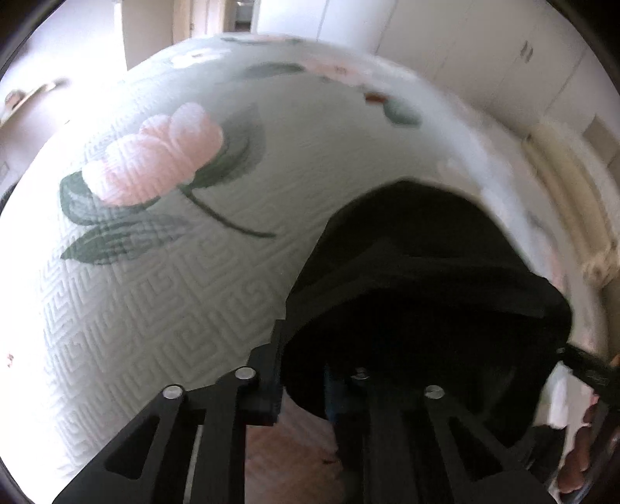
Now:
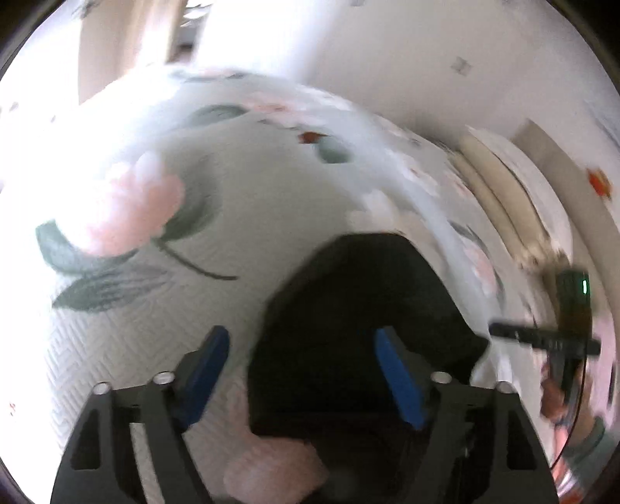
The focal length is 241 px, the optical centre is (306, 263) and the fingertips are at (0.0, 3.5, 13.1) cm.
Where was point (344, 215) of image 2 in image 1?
[413, 175]
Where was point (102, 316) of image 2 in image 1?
[106, 270]
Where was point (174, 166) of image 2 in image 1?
[217, 114]
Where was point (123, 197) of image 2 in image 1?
[154, 144]
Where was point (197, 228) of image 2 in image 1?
[232, 176]
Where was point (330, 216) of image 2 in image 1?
[394, 174]
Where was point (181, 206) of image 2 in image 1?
[220, 152]
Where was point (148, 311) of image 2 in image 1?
[156, 268]
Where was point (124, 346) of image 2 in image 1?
[122, 306]
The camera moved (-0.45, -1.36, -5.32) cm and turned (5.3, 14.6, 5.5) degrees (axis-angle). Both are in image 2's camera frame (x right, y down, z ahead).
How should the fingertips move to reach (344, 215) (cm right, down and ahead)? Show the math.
Same point in image 1: (413, 175)
Lens distortion: too large to triangulate
Estimated depth: about 32.7 cm
Right of the camera: about 5.3 cm
Down from the camera: about -6.8 cm
From the fingertips = (right, down, depth) - fingertips = (5.3, -6.8, 32.7) - (0.0, 3.5, 13.1) = (5.3, -10.3, 19.6) cm
Between the fingers? no
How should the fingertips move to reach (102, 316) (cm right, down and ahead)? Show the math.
Same point in image 1: (106, 270)
Lens distortion: noticeable, but triangulation still works here
Corrected for the turn = (106, 270) rotated by (-5.3, -14.6, -5.5) degrees = (-30, 328)
Parallax in x = -30 - 102 = -132 px
Pixels from centre = -30 - 306 = -336 px
Depth = (focal length * move right - pixels from centre * move ahead) / parallax = (241 * (-0.45) - (-336) * (-5.32)) / (-132) = (-108.45 - 1787.52) / (-132) = -1895.97 / (-132) = 14.4 cm
Right of the camera: about -17.1 cm
Down from the camera: about 4.4 cm
From the fingertips = (right, down, depth) - fingertips = (-17.1, 4.4, 14.4) - (0.0, 3.5, 13.1) = (-17.1, 0.9, 1.3) cm
Between the fingers? no
